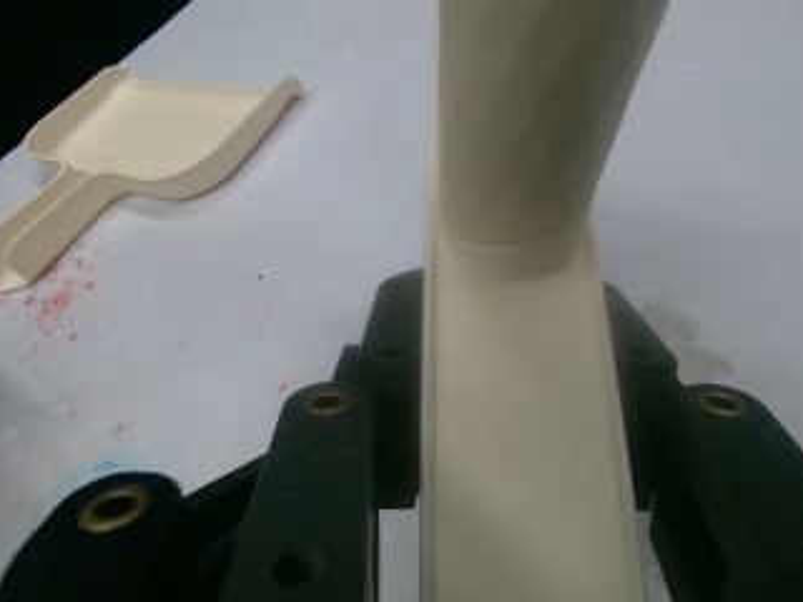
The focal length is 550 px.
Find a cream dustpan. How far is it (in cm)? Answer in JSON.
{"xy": [144, 136], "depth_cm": 35.1}
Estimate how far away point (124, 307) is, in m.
0.260
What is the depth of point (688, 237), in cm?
20.5
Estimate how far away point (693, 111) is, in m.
0.243
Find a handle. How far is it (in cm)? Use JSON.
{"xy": [8, 259], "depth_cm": 27.6}
